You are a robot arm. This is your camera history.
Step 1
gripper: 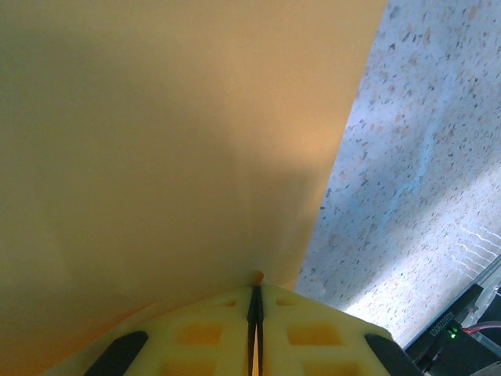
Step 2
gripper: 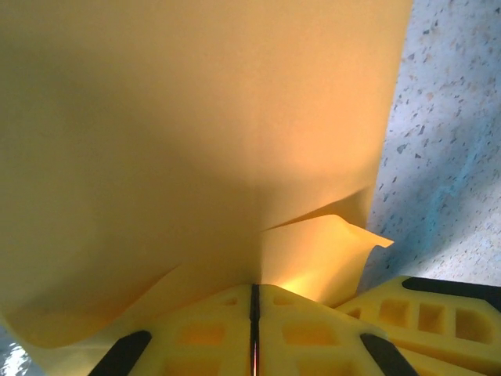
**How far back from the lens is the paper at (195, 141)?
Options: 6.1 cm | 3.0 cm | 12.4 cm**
6.1 cm

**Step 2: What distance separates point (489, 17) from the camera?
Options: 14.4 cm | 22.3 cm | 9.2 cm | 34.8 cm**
9.2 cm

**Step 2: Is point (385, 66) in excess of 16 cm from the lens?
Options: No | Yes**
No

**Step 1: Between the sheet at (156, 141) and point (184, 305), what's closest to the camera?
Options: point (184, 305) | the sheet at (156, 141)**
the sheet at (156, 141)

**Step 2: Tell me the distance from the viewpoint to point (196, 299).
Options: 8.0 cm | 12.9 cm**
8.0 cm

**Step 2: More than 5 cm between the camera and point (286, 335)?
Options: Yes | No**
Yes

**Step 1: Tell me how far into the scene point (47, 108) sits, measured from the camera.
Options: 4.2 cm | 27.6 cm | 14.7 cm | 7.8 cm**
4.2 cm

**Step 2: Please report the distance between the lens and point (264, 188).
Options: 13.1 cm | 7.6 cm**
7.6 cm

